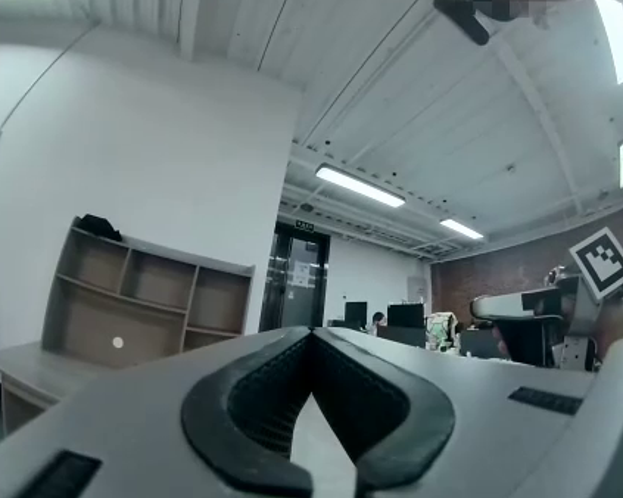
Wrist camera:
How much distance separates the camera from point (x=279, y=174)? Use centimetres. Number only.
134
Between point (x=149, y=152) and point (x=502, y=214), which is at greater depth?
point (x=502, y=214)
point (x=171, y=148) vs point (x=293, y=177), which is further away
point (x=293, y=177)
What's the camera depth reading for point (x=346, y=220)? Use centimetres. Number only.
416
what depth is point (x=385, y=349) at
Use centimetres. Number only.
9
